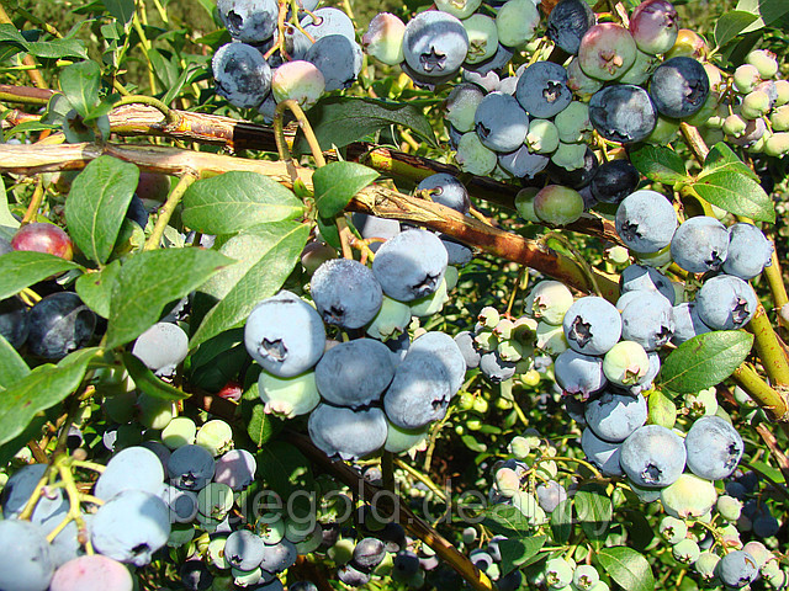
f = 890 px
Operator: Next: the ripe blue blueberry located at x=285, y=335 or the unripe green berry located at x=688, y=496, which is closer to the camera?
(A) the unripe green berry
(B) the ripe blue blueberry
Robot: B
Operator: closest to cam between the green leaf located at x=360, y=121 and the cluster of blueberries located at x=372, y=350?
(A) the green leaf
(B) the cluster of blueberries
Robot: B
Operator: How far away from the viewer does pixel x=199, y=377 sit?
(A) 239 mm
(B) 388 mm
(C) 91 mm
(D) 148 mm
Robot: A
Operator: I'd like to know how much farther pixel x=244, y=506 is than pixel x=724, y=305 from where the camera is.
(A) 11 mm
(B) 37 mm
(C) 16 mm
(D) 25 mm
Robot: B
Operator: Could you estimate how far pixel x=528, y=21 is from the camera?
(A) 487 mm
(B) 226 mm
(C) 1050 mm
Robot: B
